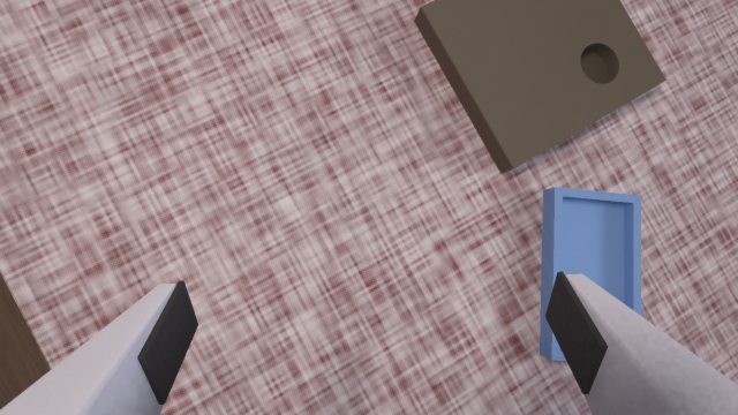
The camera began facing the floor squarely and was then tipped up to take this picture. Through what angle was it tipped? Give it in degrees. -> 10
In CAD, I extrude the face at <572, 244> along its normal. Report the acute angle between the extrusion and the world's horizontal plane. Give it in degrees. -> 90
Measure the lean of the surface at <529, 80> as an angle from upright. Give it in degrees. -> 90
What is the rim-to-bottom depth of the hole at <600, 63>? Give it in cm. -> 1.1
